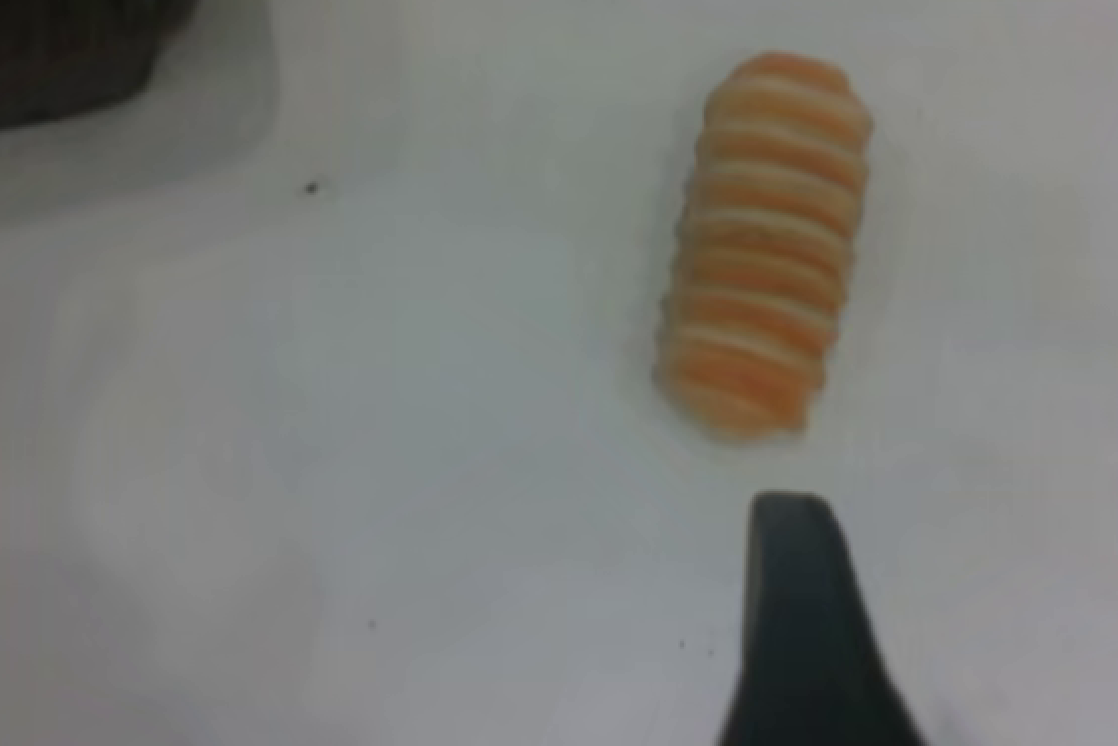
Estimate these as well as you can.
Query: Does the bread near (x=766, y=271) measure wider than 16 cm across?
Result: No.
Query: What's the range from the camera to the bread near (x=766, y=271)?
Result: 41.4 cm.
